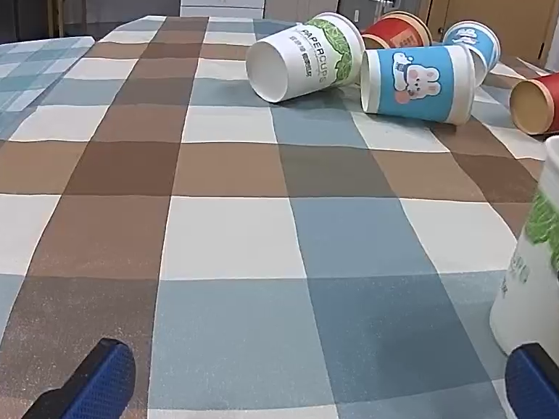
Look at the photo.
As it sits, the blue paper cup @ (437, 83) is 6.3 centimetres tall.
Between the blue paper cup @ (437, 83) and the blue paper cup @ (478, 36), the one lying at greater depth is the blue paper cup @ (478, 36).
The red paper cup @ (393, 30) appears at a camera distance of 41.7 centimetres.
